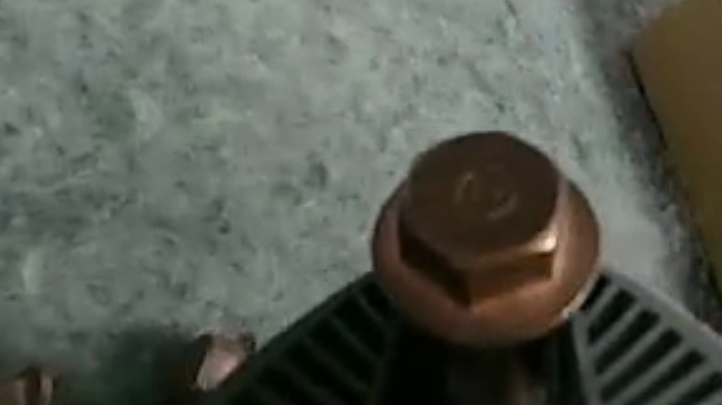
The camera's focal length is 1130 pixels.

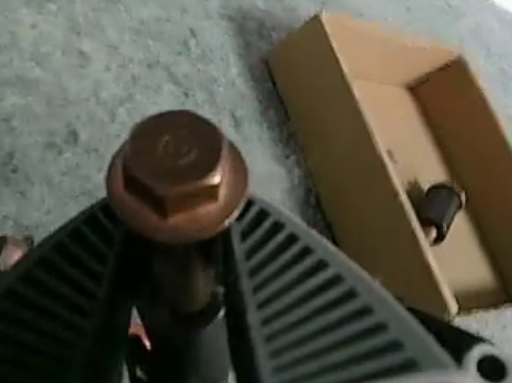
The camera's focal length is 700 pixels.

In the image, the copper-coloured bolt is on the left.
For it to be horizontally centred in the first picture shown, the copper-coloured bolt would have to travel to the left.
